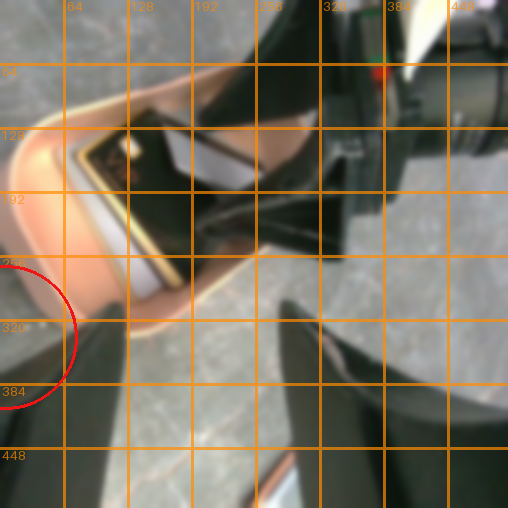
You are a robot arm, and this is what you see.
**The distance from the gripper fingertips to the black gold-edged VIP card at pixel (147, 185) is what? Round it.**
Distance is 11 cm.

